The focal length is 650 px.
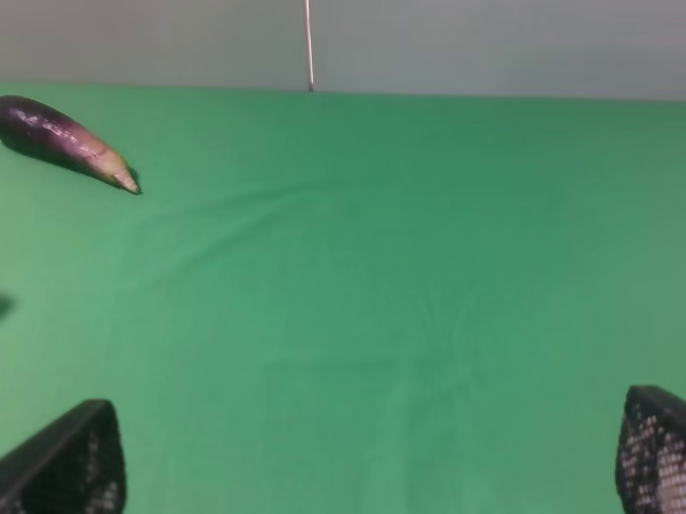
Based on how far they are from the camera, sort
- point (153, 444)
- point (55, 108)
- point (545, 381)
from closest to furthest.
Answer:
point (153, 444), point (545, 381), point (55, 108)

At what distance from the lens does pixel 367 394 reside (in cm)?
42.2

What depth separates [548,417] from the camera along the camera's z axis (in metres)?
0.413

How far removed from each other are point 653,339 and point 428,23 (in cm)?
34.9

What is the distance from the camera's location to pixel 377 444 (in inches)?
15.65

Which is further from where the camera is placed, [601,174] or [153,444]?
[601,174]

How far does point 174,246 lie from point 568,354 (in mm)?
305

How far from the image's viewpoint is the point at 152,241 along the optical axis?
52.2cm

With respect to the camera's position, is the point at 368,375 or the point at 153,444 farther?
the point at 368,375

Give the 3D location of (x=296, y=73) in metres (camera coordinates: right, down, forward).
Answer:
(-0.048, -0.188, 0.662)

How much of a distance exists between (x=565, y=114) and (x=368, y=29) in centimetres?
21.3

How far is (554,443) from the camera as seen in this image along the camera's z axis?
0.401m

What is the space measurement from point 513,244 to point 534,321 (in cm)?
7.9

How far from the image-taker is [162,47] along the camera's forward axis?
2.121 ft

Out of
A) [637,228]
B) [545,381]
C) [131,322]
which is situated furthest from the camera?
[637,228]

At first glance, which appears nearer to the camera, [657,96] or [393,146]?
[393,146]

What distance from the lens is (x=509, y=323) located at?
0.466 m

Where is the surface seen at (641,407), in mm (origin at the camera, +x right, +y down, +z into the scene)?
(48, 24, 106)

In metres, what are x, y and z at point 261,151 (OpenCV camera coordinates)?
(-0.077, -0.100, 0.607)

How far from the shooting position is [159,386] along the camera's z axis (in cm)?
42.7

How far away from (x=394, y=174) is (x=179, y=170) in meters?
0.193

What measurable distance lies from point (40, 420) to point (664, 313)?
42.9 cm

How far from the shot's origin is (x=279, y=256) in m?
0.510
